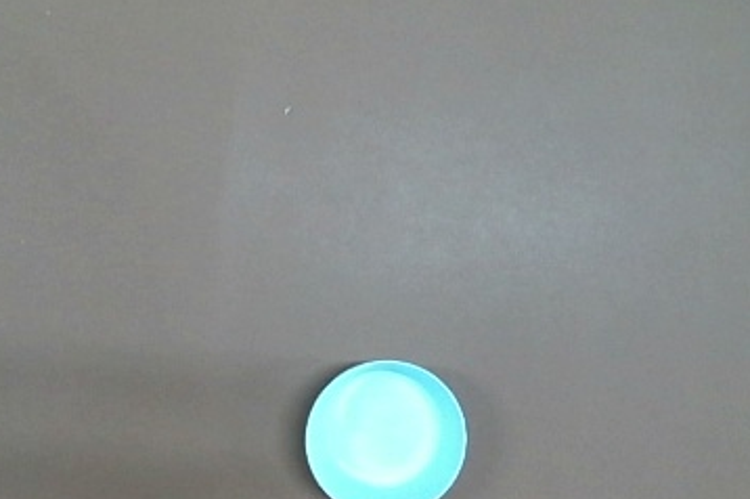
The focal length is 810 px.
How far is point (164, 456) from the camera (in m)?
0.647
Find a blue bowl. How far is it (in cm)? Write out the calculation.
Position in the image: (386, 437)
Endpoints: (306, 440), (466, 440)
Size in pixels = 466 − 306 = 160 px
Physical size ≈ 12.0 cm
Depth = focal length × physical size ÷ size in pixels = 810 × 12.0 ÷ 160 = 60.8 cm
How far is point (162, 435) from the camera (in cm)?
64.5
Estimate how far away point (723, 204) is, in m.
0.620
